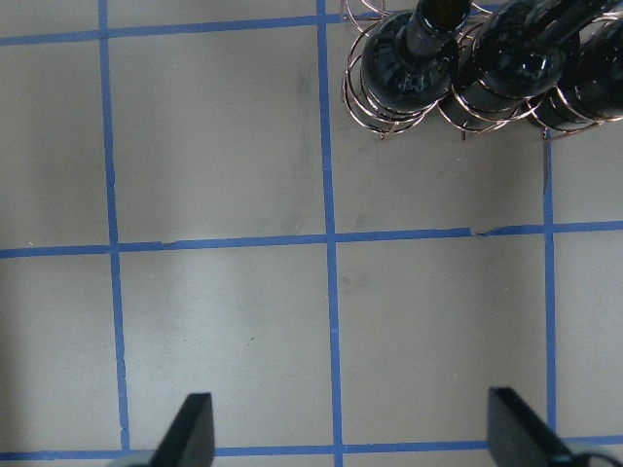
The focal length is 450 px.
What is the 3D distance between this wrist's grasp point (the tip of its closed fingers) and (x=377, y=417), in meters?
0.381

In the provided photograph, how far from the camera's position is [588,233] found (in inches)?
19.19

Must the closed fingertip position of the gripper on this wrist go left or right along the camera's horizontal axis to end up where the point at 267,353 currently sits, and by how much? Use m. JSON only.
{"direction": "left", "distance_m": 0.067}

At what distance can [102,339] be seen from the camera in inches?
20.17

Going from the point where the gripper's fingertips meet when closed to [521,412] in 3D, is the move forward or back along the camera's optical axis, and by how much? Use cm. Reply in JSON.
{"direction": "back", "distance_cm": 3.3}

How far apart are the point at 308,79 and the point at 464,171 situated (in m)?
0.198

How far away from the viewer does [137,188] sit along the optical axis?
0.503 meters

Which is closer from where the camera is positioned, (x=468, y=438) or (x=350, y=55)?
(x=350, y=55)

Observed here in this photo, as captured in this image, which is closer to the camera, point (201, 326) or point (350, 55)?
point (350, 55)

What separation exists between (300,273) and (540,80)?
0.297 metres

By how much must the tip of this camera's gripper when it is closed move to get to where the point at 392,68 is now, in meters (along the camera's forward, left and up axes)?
(0.166, -0.044, 0.178)

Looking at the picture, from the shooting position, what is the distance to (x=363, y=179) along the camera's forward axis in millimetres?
494

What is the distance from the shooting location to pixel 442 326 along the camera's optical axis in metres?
0.498

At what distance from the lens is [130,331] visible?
511mm

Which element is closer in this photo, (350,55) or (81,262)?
(350,55)

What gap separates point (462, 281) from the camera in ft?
1.624

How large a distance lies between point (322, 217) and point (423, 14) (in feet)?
0.868

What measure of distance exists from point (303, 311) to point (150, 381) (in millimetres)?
193

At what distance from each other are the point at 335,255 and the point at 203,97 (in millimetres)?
227

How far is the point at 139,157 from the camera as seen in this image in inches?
19.76

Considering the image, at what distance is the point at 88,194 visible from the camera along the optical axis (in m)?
0.506

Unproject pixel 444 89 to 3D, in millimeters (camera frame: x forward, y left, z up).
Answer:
(347, -98, 110)

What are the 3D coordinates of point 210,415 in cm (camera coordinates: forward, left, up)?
(14.4, 3.4, -5.9)

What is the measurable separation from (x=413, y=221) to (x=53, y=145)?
0.412 metres

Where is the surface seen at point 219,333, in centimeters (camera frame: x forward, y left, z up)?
(50.7, 11.0, -11.6)
